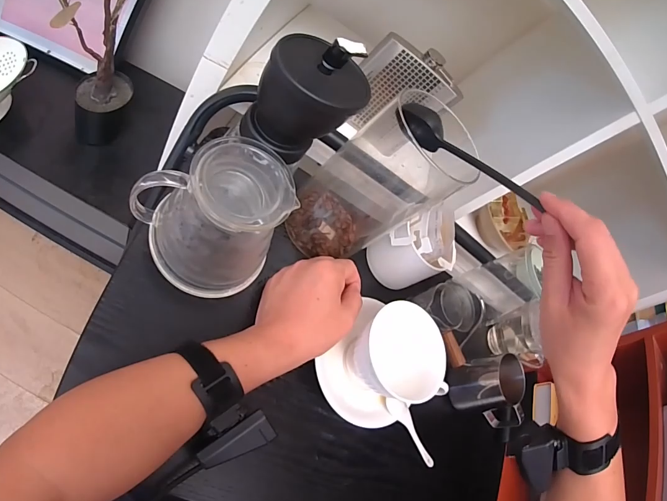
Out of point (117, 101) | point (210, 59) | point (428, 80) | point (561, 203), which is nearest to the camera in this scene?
point (561, 203)

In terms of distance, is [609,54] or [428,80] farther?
[428,80]

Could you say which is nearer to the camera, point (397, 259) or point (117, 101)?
point (397, 259)

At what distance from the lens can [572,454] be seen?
9.31 inches

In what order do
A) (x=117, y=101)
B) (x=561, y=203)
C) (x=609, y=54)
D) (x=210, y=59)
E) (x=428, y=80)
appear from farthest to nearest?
1. (x=117, y=101)
2. (x=428, y=80)
3. (x=210, y=59)
4. (x=609, y=54)
5. (x=561, y=203)

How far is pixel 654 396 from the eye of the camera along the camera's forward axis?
414 mm

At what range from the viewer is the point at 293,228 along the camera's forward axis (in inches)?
16.84

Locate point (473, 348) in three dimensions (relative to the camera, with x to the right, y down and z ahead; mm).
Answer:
(224, 151, 562)

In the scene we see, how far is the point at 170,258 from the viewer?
1.014 feet

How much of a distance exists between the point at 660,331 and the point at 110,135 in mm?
1159

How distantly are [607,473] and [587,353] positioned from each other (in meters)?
0.13

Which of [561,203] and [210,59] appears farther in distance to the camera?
[210,59]

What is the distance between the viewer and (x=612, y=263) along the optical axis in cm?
19.4

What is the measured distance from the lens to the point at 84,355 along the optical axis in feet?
0.87

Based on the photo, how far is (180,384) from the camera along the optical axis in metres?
0.24

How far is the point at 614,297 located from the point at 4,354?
1.15 metres

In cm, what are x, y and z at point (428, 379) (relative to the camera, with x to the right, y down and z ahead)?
(9.6, 12.8, 36.0)

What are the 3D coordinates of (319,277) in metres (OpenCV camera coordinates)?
(-0.012, 0.024, 0.343)

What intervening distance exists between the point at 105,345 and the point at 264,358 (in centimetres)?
14.5

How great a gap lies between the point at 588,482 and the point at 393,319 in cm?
24.3

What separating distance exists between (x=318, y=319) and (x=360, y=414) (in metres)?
0.12

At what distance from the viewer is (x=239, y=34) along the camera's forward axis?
0.36 meters

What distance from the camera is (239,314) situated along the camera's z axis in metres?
0.36
